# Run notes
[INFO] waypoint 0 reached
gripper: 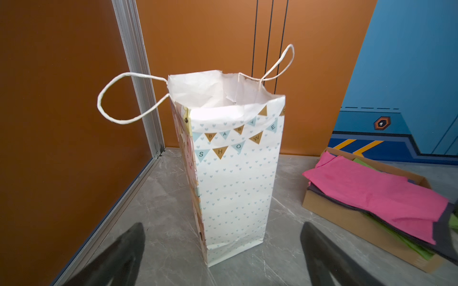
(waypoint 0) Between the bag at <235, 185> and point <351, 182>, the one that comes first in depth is the bag at <235, 185>.
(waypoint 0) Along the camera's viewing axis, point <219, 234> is 0.241 meters out.
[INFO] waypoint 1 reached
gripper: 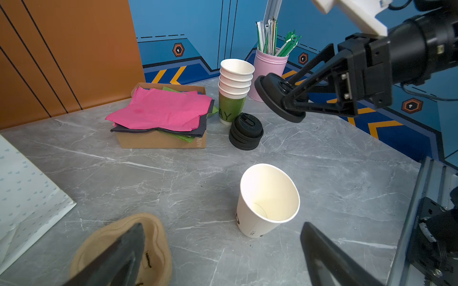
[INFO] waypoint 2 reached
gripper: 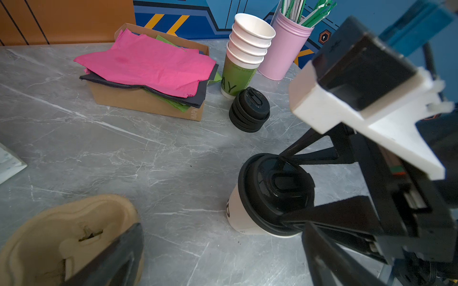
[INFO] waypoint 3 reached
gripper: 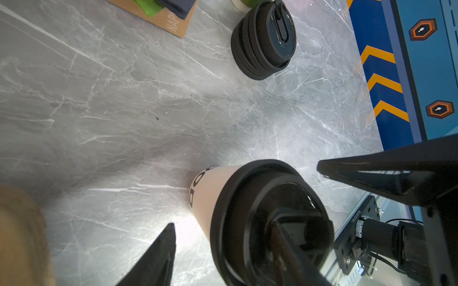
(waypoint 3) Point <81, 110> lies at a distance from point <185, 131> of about 0.101 meters.
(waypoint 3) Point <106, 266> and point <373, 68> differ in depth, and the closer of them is point <106, 266>.
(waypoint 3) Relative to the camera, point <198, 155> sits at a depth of 0.208 meters.
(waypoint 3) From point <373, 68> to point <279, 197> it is 0.635 meters.
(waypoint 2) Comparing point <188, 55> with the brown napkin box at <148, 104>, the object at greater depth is point <188, 55>.
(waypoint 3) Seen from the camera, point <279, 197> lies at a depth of 0.104 meters.
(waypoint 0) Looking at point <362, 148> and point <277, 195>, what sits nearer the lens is point <277, 195>.
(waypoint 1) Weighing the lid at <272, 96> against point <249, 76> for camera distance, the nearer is the lid at <272, 96>.
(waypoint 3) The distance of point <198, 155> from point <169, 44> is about 0.134 meters.
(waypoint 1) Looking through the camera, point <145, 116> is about 0.408 meters away.
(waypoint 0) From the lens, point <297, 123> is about 0.532 meters away.
